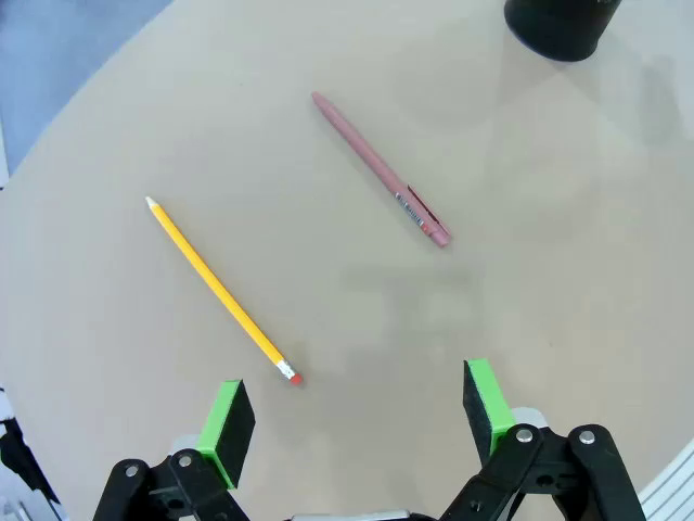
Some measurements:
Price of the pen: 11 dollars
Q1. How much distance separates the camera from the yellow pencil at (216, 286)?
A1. about 0.264 m

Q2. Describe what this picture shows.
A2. A pencil and a pink pen lie on a pale tabletop in front of two black gripper jaws with green edges, with part of a dark object at the top right.

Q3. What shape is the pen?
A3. Long, thin and straight

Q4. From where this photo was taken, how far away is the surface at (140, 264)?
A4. about 0.285 m

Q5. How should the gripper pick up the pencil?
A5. Grip it gently across the middle of its shaft, keeping clear of the pointed tip.

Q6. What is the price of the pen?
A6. 11 dollars

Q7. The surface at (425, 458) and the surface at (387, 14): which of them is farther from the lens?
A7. the surface at (387, 14)

